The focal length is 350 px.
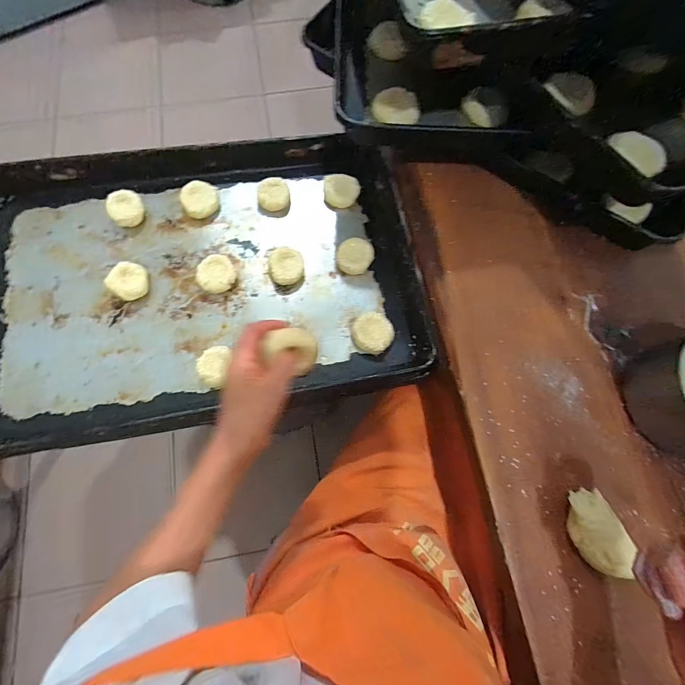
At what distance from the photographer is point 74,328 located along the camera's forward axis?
0.490 meters

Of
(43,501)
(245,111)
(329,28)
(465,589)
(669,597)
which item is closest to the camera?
(669,597)

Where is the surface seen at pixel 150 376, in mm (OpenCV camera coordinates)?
(-260, 46, 476)

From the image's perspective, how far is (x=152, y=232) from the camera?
544 millimetres

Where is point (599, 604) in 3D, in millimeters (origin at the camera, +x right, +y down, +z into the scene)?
(262, 266, 358)

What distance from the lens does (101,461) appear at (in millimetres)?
1011

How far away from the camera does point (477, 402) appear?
41.2 centimetres

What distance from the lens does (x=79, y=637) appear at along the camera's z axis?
254 millimetres

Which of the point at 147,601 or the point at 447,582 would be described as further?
the point at 447,582

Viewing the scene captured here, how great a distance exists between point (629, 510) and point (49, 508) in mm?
1275

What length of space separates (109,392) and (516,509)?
0.519m

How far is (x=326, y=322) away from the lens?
0.525 metres

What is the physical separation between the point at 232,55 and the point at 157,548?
190.7cm

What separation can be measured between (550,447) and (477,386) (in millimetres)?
106

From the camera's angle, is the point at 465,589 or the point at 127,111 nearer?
the point at 465,589

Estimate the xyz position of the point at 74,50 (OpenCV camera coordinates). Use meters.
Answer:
(-1.146, -1.248, 1.500)

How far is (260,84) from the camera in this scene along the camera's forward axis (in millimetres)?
1450

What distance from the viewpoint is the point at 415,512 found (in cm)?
52.3

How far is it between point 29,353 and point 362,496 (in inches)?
19.49

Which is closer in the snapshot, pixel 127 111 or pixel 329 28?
pixel 329 28

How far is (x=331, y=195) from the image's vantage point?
0.582 meters

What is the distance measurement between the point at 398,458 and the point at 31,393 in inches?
20.05

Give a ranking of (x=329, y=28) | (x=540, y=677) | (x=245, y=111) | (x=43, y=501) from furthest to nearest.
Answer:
(x=245, y=111) → (x=43, y=501) → (x=329, y=28) → (x=540, y=677)
